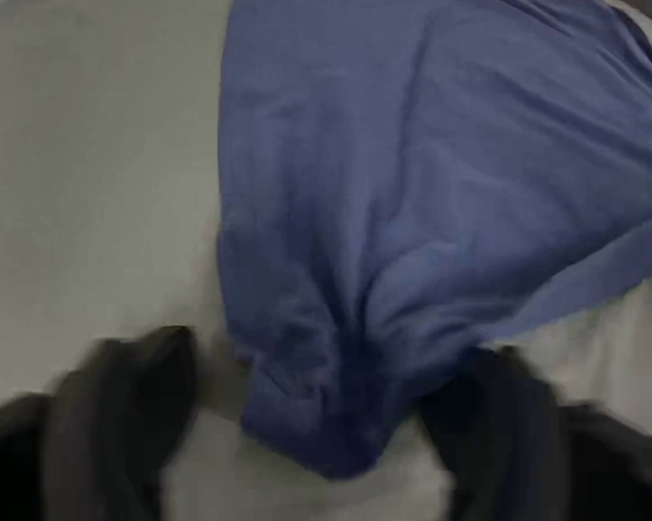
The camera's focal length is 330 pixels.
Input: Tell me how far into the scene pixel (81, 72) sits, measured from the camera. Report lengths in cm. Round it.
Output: approximately 19 centimeters
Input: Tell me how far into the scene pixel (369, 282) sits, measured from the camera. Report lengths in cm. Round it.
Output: approximately 15 centimeters
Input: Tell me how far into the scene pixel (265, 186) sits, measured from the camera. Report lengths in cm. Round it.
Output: approximately 15 centimeters
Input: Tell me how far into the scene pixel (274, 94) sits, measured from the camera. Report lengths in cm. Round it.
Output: approximately 18 centimeters
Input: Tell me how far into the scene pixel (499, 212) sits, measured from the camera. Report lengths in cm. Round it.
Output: approximately 17 centimeters
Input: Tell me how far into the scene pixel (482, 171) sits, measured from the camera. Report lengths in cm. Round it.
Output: approximately 18 centimeters
